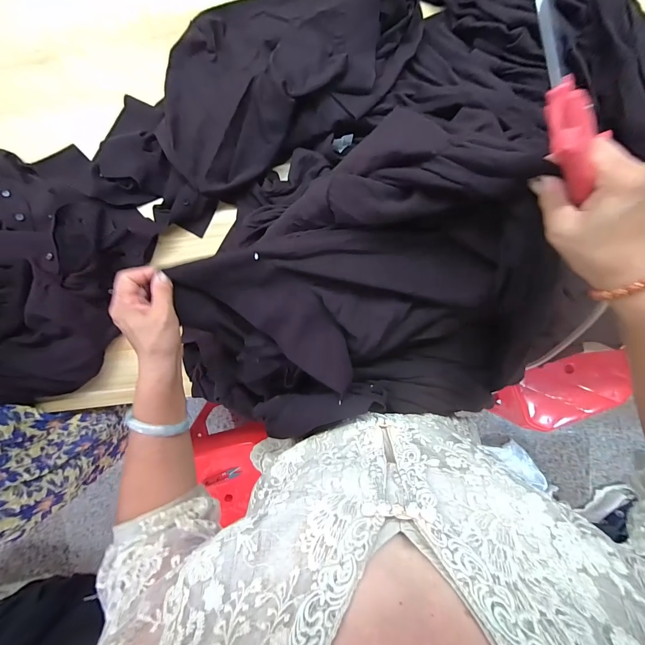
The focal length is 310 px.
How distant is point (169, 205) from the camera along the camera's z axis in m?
0.539

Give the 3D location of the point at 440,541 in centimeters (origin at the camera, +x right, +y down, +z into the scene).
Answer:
(8.2, 15.2, 21.3)

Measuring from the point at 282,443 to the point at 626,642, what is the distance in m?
0.397

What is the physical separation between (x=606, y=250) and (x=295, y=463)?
371 mm

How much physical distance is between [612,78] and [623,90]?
0.024 metres

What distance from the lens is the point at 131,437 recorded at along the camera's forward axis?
0.347m

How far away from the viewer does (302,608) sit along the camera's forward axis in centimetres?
19.3

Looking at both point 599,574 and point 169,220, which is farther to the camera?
point 169,220

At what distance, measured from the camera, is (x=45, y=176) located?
540 millimetres

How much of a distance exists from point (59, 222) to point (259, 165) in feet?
1.103

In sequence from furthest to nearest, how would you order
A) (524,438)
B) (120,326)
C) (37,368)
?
(524,438)
(37,368)
(120,326)

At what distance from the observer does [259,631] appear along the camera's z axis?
193 mm

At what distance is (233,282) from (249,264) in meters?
0.031

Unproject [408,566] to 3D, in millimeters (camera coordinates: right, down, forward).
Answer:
(60, 169, 213)

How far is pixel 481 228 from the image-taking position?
335mm

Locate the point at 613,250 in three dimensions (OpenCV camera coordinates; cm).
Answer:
(22.6, -5.6, 23.8)

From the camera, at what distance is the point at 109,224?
53.2 centimetres

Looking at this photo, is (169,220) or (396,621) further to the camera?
(169,220)

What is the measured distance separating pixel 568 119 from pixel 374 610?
346 mm

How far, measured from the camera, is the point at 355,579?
0.665 feet

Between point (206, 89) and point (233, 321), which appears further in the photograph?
point (206, 89)

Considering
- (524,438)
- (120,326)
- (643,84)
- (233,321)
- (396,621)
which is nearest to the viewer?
(396,621)

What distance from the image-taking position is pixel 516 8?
1.472ft
